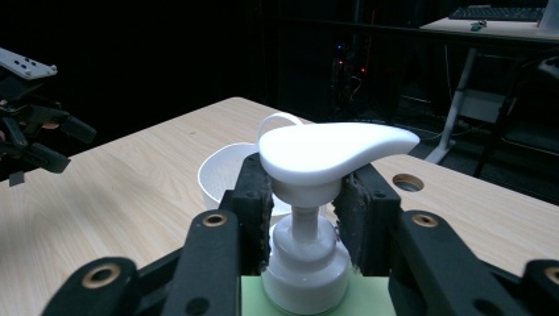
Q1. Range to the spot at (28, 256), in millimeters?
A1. 371 mm

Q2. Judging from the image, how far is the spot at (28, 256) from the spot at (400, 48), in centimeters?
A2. 171.7 cm

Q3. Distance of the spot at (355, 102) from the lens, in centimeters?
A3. 218.0 cm

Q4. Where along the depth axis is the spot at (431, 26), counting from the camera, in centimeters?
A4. 112.5 cm

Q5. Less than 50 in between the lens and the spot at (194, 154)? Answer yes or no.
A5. yes

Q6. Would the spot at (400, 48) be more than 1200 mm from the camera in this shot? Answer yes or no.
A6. yes

